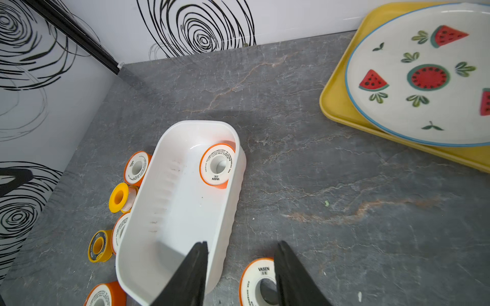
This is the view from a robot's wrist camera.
[request] The orange spool at [254, 281] — how much sideways and how much up or down to line up, in centimeters?
[reply] 1.7cm to the right, 13.9cm down
[request] The watermelon plate at [424, 76] — how much sideways and how much up or down to line up, in centimeters?
[reply] 24.6cm to the right, 7.0cm up
[request] Quick check: fingertips to the watermelon plate at [424, 76], along the approach axis, how far, in centimeters?
[reply] 18.8cm
